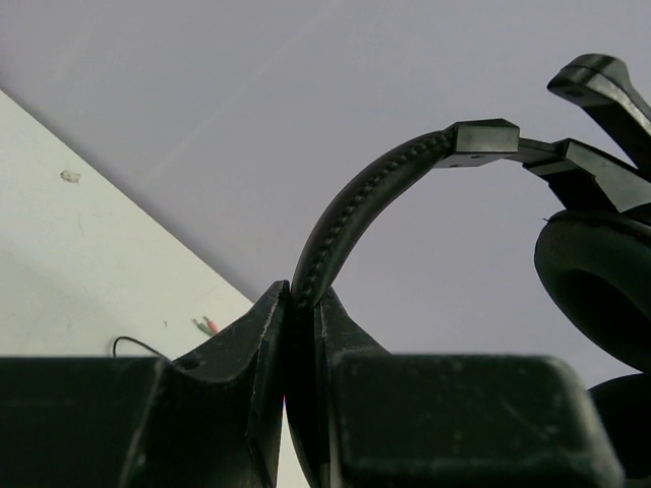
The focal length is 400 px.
How far is pixel (x=442, y=83) from me, looking through this camera?
Answer: In this image, the depth of pixel (x=442, y=83) is roughly 22.2 in.
How far is pixel (x=535, y=53) from me, looking through this camera?
Answer: In this image, the depth of pixel (x=535, y=53) is roughly 21.1 in.
How far is pixel (x=389, y=249) from me, looking through this camera?
Answer: In this image, the depth of pixel (x=389, y=249) is roughly 28.6 in.
How far is pixel (x=464, y=36) from me, looking through this camera?
Answer: In this image, the depth of pixel (x=464, y=36) is roughly 20.8 in.
How far is pixel (x=556, y=82) from me, looking through this camera?
Answer: In this image, the depth of pixel (x=556, y=82) is roughly 5.1 in.
How far is pixel (x=617, y=79) from me, looking through this camera?
Answer: In this image, the depth of pixel (x=617, y=79) is roughly 4.9 in.
Let me know the depth of pixel (x=479, y=221).
Answer: From the lens, pixel (x=479, y=221) is about 26.9 in away.
